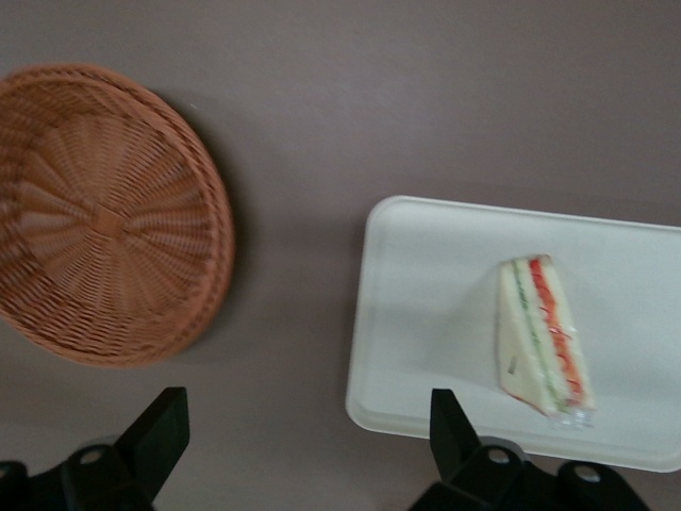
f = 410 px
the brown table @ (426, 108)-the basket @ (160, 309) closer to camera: brown table
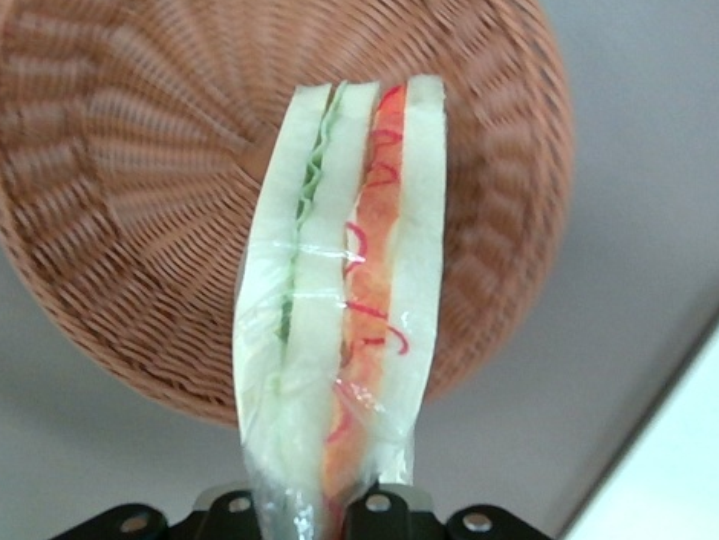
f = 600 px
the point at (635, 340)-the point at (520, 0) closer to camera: point at (520, 0)
